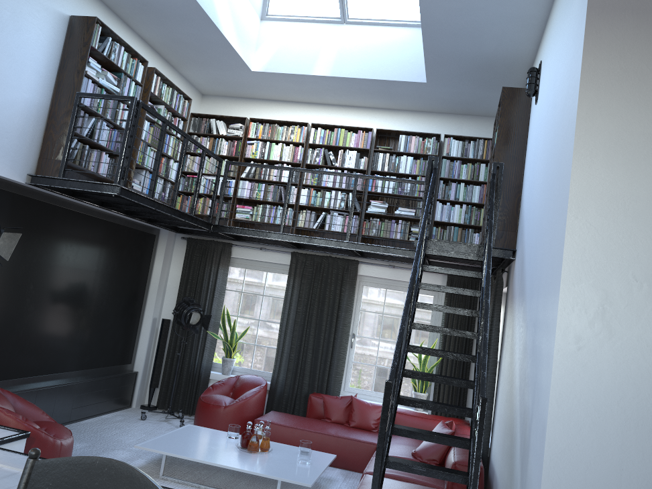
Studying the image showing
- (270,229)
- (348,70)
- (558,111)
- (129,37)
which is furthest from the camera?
(270,229)

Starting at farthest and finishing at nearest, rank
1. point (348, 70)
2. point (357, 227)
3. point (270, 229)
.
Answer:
point (270, 229)
point (357, 227)
point (348, 70)

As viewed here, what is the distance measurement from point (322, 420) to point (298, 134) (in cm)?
374

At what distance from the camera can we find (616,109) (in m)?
3.13

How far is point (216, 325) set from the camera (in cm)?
819

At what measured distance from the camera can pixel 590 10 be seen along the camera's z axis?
3225mm

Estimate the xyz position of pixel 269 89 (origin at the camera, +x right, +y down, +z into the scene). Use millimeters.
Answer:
(-771, -2134, 8102)

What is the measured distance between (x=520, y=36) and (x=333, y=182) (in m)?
2.71

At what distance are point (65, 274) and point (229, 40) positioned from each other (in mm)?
3169

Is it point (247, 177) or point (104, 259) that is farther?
point (247, 177)

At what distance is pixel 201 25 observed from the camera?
21.0 ft

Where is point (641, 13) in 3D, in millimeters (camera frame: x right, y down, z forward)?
(1710, -1250, 3168)

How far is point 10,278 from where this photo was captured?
5.65 metres

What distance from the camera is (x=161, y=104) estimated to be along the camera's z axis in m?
7.24

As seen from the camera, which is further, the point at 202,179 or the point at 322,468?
the point at 202,179

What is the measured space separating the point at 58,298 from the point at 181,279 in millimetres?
2170

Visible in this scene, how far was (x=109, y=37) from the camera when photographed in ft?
19.7

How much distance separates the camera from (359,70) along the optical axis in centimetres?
723

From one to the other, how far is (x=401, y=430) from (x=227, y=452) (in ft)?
7.58

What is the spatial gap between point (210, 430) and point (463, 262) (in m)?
3.34

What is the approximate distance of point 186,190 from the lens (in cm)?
832

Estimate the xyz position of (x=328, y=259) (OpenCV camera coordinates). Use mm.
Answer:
(31, 195, 7971)

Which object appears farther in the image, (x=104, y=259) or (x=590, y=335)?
(x=104, y=259)
